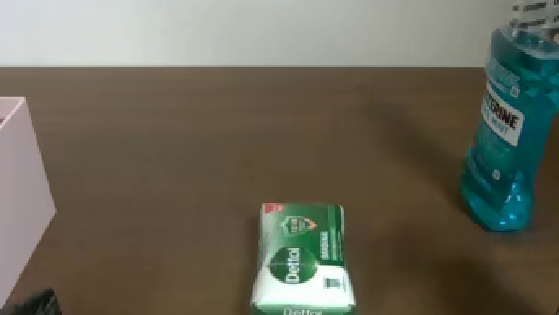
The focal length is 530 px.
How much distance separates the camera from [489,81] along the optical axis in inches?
14.09

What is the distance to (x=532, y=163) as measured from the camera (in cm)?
35.3

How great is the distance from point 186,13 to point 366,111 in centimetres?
23.2

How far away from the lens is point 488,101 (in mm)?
363

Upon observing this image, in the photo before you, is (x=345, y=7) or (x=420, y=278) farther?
(x=345, y=7)

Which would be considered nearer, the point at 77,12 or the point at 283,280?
the point at 283,280

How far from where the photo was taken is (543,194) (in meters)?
0.414

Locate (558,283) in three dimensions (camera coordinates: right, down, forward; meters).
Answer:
(0.180, 0.081, 0.332)

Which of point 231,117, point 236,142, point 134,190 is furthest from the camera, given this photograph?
point 231,117

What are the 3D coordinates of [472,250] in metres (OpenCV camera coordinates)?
(0.133, 0.064, 0.358)

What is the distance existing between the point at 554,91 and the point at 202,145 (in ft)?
0.953

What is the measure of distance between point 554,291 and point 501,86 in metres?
0.136

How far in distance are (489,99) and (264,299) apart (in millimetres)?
207

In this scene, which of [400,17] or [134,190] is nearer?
[134,190]

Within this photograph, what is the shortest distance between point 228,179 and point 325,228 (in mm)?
127

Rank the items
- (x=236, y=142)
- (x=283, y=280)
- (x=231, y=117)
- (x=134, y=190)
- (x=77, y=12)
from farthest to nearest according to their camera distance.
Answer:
(x=77, y=12), (x=231, y=117), (x=236, y=142), (x=134, y=190), (x=283, y=280)

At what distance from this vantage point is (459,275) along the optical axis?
34.0cm

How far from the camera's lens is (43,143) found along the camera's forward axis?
0.476 metres

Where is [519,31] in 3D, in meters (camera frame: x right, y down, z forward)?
(0.155, -0.081, 0.325)

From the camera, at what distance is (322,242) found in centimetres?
31.8

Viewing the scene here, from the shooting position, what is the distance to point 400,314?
0.314m

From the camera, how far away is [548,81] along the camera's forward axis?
12.29 inches

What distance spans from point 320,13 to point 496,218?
32.6 centimetres
